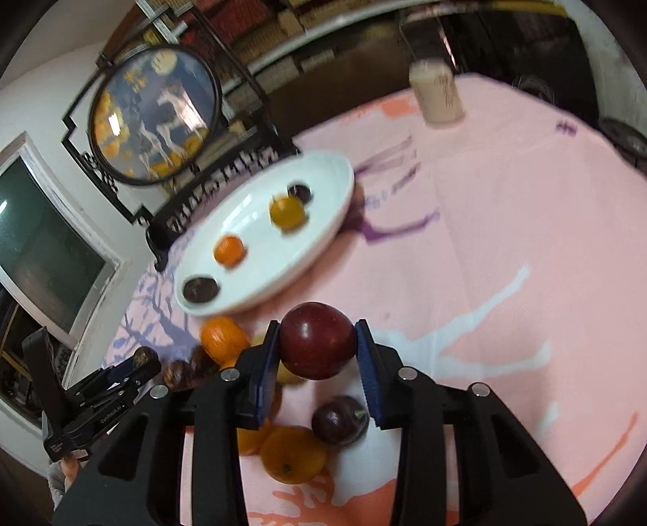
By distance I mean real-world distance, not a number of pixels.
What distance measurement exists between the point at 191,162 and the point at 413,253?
45.7 cm

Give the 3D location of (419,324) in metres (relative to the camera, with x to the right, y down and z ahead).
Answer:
(0.060, 0.036, 0.138)

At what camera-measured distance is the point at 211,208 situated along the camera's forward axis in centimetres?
50.4

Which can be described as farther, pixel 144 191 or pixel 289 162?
pixel 144 191

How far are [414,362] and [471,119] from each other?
1.054 ft

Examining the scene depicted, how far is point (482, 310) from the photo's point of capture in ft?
0.392

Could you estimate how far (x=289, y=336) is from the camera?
0.358 feet

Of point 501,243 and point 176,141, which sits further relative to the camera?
point 176,141

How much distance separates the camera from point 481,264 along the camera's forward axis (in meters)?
0.137

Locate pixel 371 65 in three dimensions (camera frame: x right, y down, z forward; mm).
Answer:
(214, -825, 774)

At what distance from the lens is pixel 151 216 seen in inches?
18.23

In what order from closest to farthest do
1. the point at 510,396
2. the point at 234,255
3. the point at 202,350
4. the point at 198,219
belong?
the point at 510,396 → the point at 202,350 → the point at 234,255 → the point at 198,219

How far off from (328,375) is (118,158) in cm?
56.0

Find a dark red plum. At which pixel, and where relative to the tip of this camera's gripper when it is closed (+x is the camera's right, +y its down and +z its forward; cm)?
(316, 341), offset (-0.2, -0.3, -2.5)

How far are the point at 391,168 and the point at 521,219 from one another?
0.516 feet

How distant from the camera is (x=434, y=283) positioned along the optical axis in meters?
0.150

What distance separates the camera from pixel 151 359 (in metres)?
0.202

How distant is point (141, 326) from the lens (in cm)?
35.8
